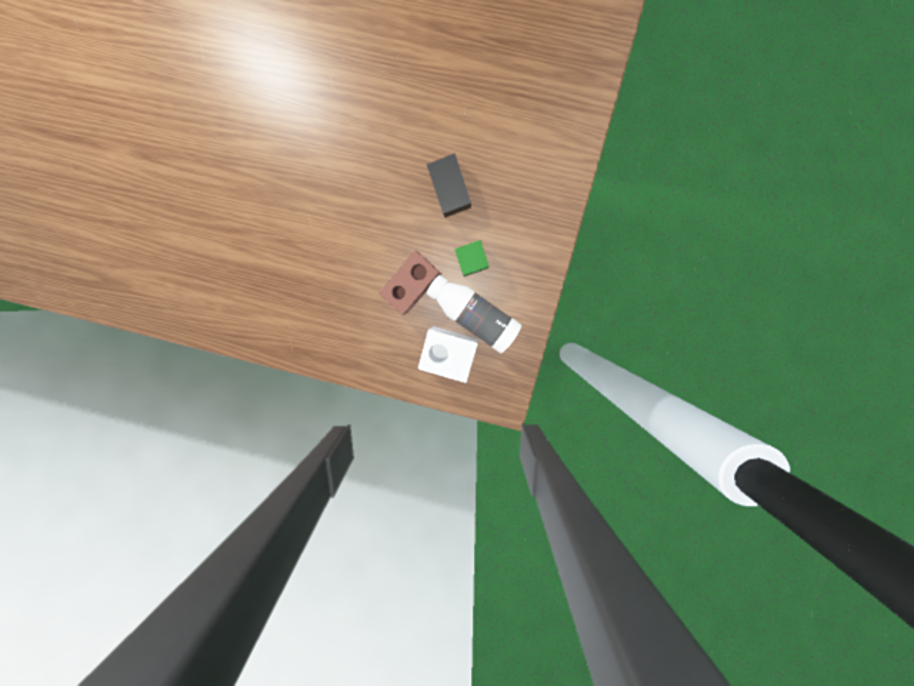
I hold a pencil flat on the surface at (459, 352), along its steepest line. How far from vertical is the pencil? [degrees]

90 degrees

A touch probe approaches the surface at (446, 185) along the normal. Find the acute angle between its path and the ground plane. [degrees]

90 degrees

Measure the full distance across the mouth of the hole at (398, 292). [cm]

1.8 centimeters

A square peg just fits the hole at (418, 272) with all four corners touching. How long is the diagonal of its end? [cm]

2.1 centimeters

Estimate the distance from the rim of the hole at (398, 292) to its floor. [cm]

2.9 centimeters

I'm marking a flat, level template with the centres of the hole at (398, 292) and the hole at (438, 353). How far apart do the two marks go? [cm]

9.4 centimeters

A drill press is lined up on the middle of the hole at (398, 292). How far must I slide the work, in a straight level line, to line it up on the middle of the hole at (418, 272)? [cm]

3.7 centimeters

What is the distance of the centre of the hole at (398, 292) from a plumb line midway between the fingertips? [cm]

10.9 centimeters

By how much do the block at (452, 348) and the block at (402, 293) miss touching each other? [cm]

3.9 centimeters

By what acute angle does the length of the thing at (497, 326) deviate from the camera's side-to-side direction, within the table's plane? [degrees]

35 degrees

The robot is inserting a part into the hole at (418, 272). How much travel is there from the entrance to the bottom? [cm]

2.2 centimeters

